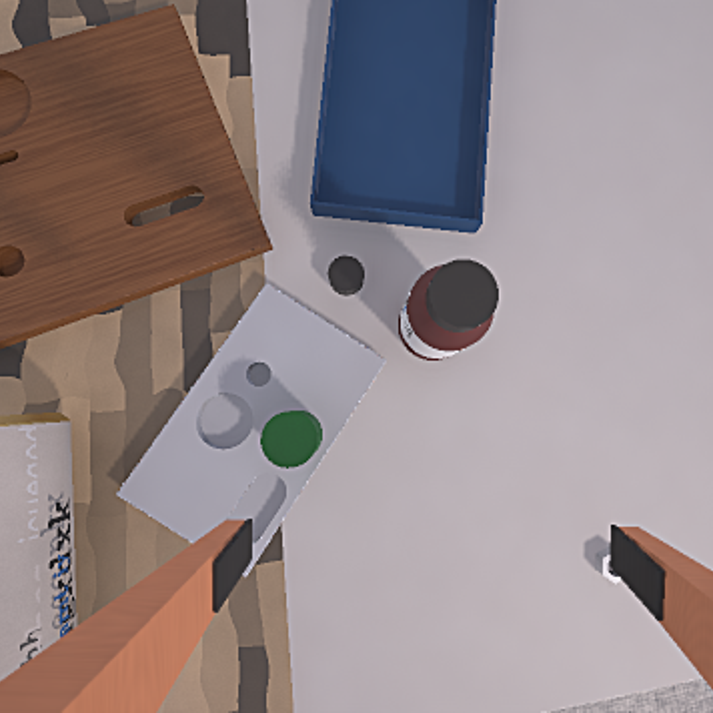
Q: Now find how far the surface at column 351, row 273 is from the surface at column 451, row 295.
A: 91 millimeters.
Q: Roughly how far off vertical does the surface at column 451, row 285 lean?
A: 90°.
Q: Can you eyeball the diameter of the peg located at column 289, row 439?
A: 28 millimeters.
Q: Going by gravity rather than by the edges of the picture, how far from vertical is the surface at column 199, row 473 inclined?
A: 90°.
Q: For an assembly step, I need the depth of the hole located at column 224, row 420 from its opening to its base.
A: 9 millimeters.
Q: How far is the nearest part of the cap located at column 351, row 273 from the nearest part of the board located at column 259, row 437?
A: 19 millimeters.
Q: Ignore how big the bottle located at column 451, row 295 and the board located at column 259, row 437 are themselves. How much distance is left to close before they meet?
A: 15 millimeters.
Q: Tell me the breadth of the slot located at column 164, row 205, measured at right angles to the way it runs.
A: 13 millimeters.
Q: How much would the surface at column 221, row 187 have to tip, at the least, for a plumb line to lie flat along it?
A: 90°.
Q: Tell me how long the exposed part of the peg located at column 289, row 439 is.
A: 32 millimeters.
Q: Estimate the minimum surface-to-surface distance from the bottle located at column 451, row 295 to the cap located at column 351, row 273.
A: 28 millimeters.
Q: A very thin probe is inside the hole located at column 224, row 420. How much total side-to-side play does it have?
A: 31 millimeters.
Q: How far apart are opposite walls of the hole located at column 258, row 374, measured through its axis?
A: 14 millimeters.
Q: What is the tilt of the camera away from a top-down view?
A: 6°.
